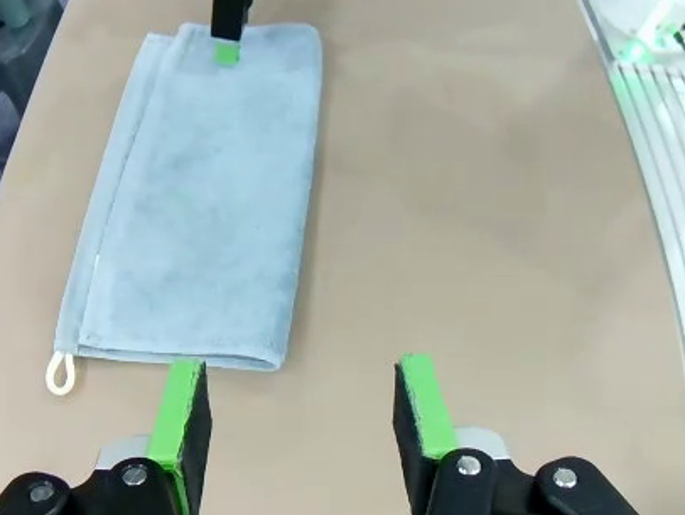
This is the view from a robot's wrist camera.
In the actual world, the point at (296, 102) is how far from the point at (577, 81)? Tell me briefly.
Approximately 30.0 centimetres.

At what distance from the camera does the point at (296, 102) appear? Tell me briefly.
Estimated at 55.3 centimetres.

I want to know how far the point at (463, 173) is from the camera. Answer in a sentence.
It's roughly 53.3 centimetres from the lens.

